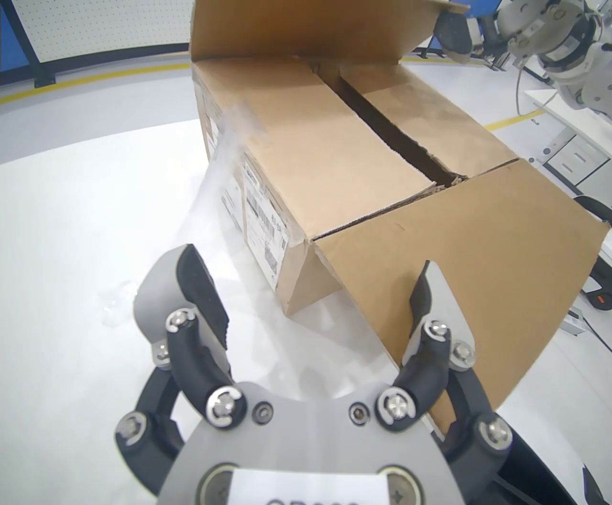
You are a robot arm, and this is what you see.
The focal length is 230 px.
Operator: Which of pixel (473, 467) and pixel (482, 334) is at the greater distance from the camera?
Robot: Pixel (482, 334).
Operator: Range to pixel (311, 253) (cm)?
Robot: 15.1 cm.
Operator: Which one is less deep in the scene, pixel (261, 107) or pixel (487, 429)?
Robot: Pixel (487, 429).
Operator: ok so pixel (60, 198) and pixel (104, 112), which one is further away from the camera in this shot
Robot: Pixel (104, 112).
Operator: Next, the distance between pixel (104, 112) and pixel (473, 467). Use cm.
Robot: 210.4 cm.
